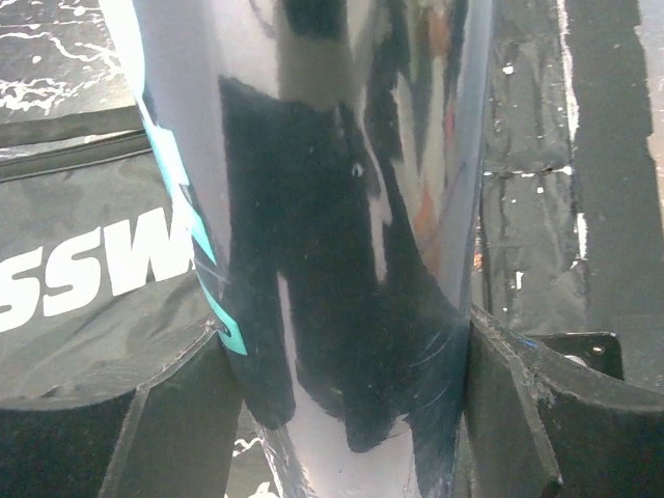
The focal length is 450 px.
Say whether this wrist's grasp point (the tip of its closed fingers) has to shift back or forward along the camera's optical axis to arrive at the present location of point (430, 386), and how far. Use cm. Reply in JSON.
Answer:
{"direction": "back", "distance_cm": 4.8}

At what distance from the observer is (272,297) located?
0.085m

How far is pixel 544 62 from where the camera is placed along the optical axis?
31.2 cm

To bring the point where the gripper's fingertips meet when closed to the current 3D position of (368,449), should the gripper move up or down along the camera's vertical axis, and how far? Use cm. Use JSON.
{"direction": "down", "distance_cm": 2.8}

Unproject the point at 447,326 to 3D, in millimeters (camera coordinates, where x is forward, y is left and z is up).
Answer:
(97, -25, -17)

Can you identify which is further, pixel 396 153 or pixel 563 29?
pixel 563 29

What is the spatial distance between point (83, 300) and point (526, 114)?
0.333 metres

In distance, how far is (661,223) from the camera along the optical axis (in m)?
0.288

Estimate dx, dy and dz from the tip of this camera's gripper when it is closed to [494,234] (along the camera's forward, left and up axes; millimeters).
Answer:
(157, -106, 29)

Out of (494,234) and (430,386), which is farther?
(494,234)

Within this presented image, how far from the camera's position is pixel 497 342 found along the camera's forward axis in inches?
3.95

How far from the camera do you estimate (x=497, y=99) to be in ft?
1.034

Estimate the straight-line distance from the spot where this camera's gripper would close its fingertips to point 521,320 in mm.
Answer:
192

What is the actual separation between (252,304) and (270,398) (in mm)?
28

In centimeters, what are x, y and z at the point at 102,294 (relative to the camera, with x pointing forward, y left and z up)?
(31.4, 15.6, -3.1)

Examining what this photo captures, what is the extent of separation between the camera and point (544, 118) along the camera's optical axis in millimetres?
308

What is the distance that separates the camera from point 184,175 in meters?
0.079

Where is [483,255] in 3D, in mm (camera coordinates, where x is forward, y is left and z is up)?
(307, -106, -5)

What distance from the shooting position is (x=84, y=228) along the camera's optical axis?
0.322 metres

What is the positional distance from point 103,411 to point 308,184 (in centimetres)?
4.4

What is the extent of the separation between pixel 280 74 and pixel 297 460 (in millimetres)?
91

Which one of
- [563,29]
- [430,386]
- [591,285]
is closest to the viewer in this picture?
[430,386]

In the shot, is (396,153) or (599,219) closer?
(396,153)

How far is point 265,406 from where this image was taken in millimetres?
108

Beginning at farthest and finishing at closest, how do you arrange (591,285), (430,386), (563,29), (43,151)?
1. (43,151)
2. (563,29)
3. (591,285)
4. (430,386)

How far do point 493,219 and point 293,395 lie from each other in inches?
9.71
